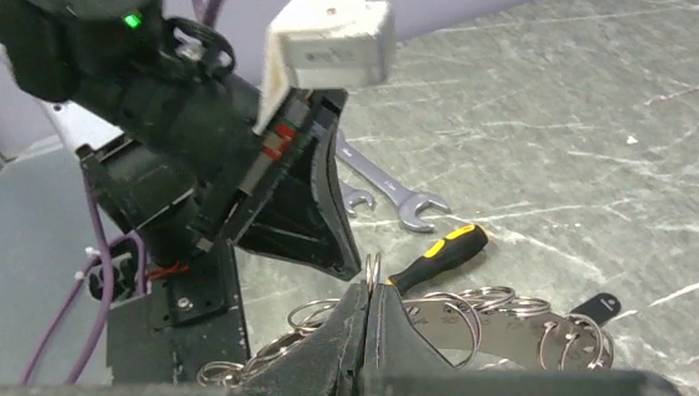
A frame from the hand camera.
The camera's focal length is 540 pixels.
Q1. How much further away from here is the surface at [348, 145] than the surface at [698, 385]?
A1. 0.267 meters

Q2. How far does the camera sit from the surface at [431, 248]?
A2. 0.478 meters

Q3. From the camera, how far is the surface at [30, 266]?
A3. 0.603 meters

